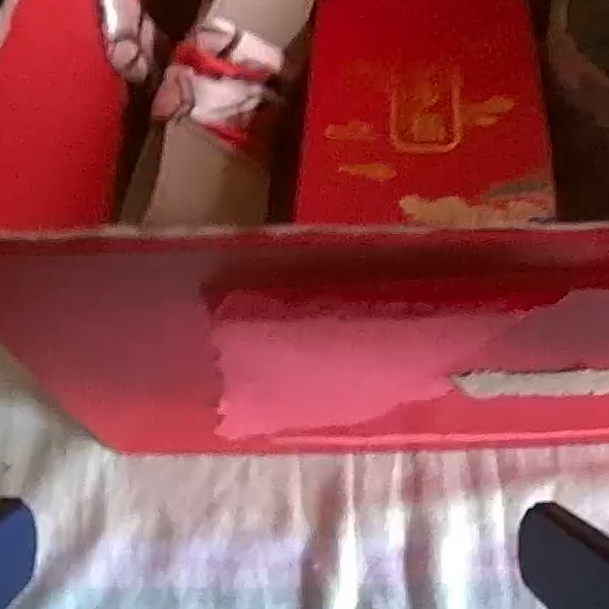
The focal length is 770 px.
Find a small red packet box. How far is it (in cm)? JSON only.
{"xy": [423, 90], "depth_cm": 24.2}
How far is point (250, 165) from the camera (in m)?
0.253
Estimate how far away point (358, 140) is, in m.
0.235
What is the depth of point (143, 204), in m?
0.235
